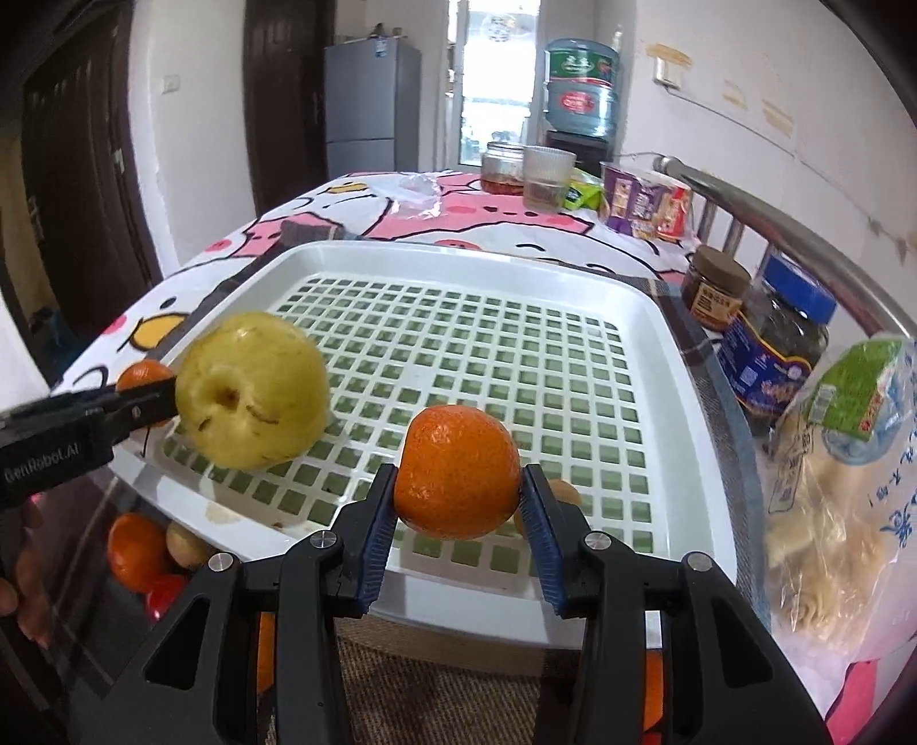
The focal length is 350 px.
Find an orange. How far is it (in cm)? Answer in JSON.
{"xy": [459, 453], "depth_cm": 9.6}
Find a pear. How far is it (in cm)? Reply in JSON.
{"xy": [253, 396], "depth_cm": 11.3}
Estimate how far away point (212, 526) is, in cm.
10.0
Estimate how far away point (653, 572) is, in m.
0.065
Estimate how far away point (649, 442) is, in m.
0.172
